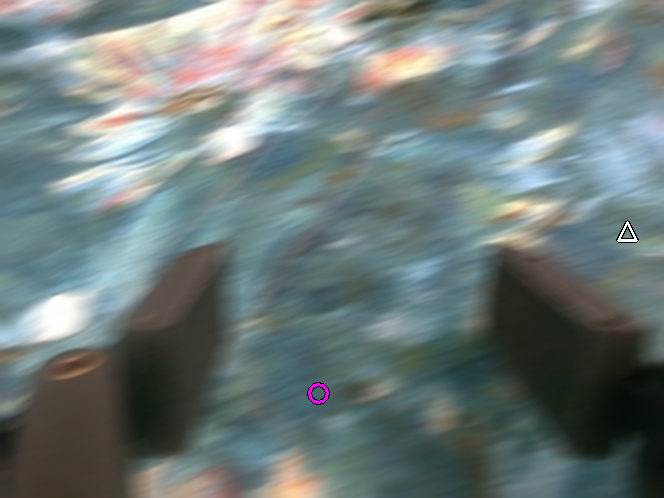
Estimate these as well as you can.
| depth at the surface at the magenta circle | 4.5 in |
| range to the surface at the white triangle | 5.4 in |
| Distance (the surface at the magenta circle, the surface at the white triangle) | 4.1 in |
